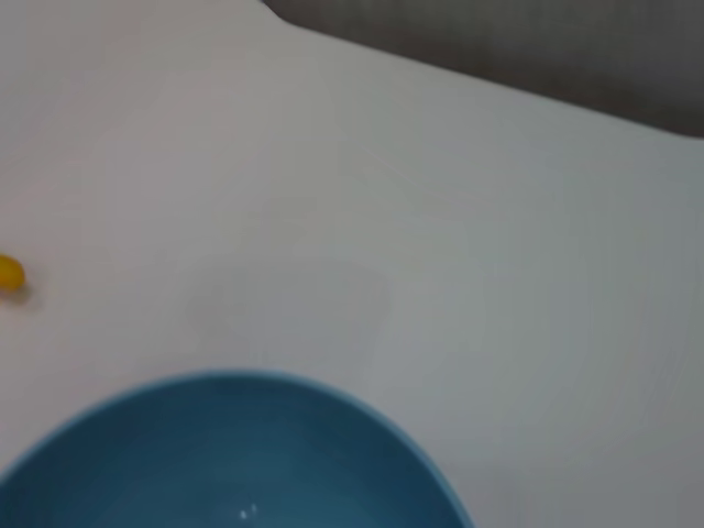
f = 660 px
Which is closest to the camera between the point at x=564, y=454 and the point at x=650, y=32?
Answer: the point at x=564, y=454
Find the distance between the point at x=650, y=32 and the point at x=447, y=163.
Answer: 0.170 m
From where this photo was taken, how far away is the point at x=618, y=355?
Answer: 0.330 m
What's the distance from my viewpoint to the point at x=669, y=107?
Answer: 0.489 m
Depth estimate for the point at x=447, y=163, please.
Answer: 0.437 m
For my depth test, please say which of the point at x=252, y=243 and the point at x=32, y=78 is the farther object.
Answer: the point at x=32, y=78
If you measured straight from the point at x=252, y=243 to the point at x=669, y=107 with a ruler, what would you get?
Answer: 0.325 m
